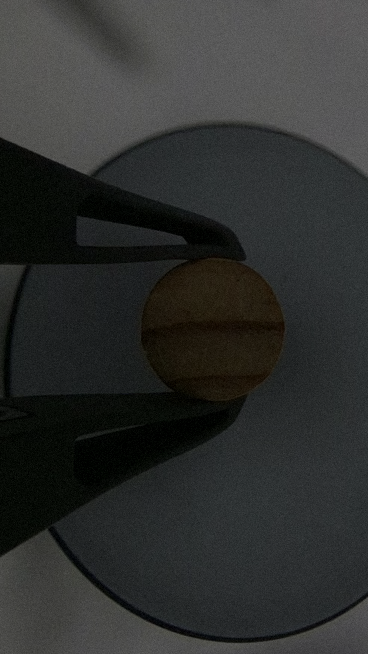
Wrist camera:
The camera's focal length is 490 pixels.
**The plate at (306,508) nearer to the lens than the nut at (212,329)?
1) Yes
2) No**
2) No

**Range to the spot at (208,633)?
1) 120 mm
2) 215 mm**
2) 215 mm

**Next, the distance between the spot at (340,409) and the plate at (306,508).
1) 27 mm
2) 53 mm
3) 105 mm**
2) 53 mm

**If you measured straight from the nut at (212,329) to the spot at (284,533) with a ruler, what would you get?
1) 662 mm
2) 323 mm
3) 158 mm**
3) 158 mm

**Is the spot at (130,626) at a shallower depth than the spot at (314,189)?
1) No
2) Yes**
2) Yes

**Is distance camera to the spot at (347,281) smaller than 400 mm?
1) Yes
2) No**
1) Yes

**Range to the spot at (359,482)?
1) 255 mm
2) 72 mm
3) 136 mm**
1) 255 mm

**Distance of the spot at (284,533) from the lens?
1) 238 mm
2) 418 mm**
1) 238 mm

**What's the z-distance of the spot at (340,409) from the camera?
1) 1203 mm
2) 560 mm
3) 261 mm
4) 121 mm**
3) 261 mm

